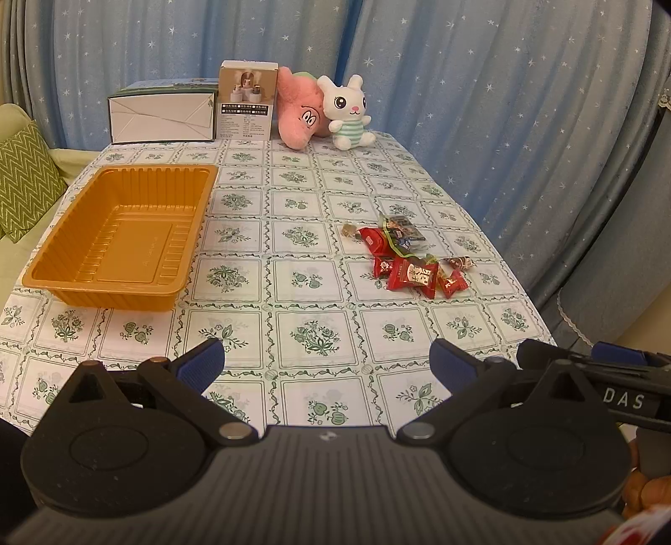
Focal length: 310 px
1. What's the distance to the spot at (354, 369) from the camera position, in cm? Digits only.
32.2
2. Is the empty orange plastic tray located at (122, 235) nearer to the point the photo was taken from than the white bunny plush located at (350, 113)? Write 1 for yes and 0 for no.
1
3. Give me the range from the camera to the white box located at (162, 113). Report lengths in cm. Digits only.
58.9
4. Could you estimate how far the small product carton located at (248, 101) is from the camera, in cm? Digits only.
63.9
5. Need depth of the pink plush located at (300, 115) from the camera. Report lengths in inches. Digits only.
27.0
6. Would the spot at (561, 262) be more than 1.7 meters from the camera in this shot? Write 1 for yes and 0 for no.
0
